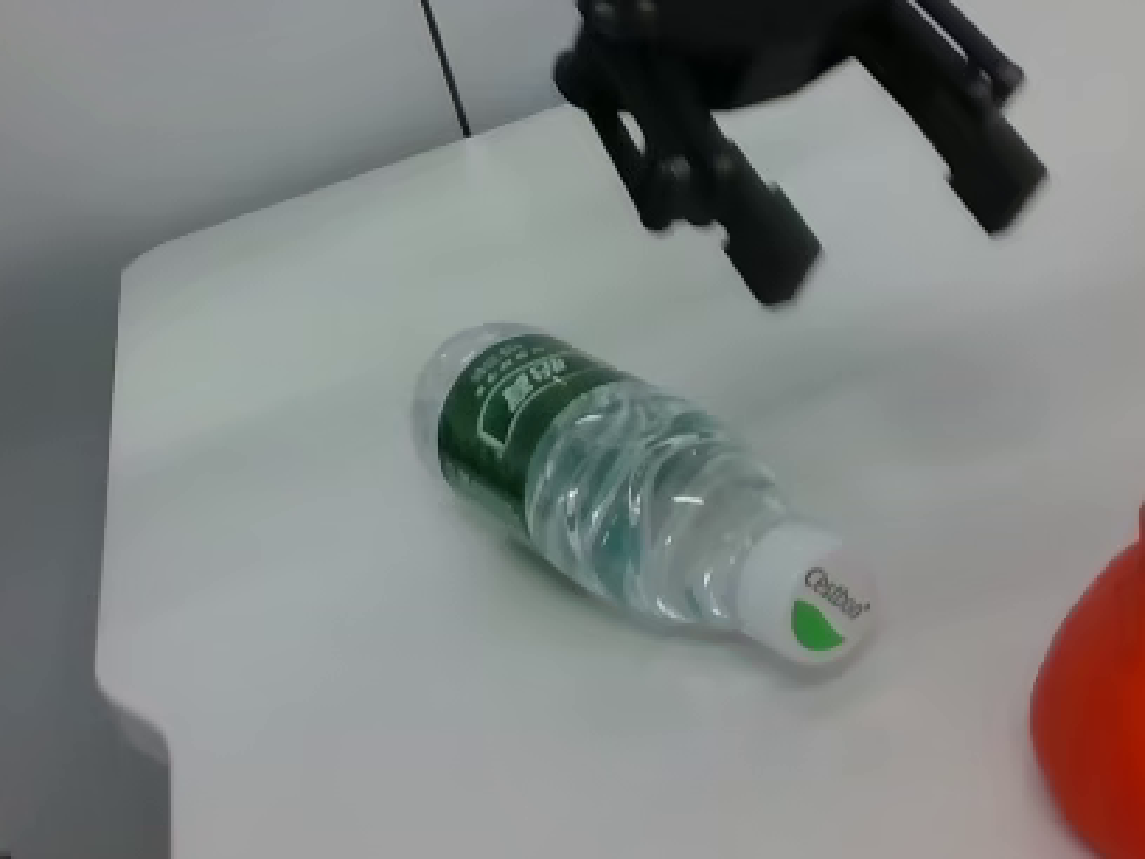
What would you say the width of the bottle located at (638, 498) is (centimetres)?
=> around 6.1 cm
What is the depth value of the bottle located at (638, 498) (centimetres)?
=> around 44.5 cm
